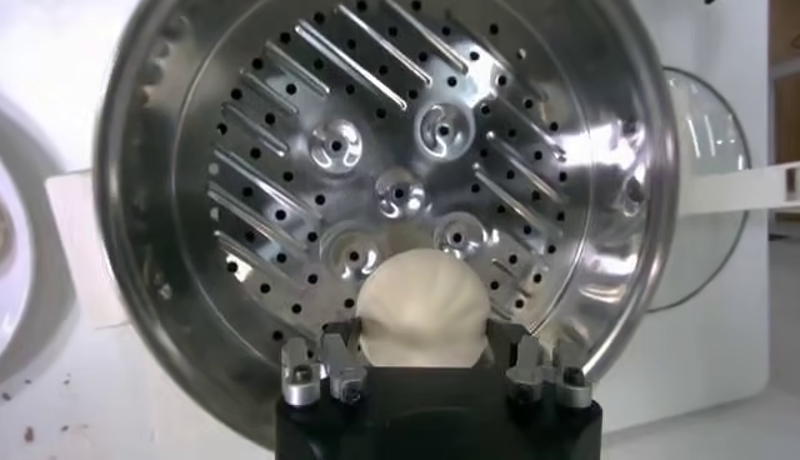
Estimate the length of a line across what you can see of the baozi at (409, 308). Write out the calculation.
Physical span ~ 7.8 cm
Edge pixels: (355, 308), (489, 308)
Span in pixels = 489 - 355 = 134 px
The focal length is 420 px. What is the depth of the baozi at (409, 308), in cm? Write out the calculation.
Depth = focal length * physical span / span in pixels = 420 * 7.8 / 134 = 24.4 cm
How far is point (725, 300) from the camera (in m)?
0.530
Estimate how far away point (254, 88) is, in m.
0.256
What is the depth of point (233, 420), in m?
0.203
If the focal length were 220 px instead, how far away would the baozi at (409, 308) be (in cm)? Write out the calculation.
Depth = focal length * physical span / span in pixels = 220 * 7.8 / 134 = 12.8 cm
